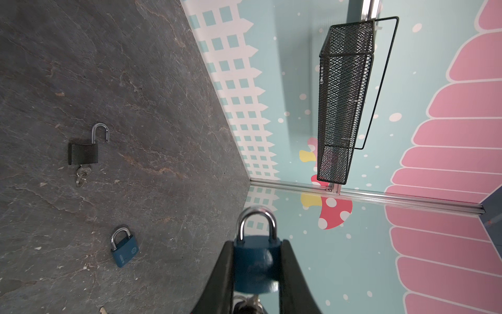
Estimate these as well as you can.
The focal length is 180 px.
Checking the black padlock at (x=82, y=153) against the silver shackle at (x=253, y=209), the farther from the camera turns out to be the black padlock.
The estimated length of the blue padlock at (x=124, y=250) is 58 millimeters.
The camera is separated from the blue padlock at (x=124, y=250) by 313 millimeters.
Taking depth into account, the blue padlock at (x=124, y=250) and the silver shackle at (x=253, y=209) are 349 millimeters apart.
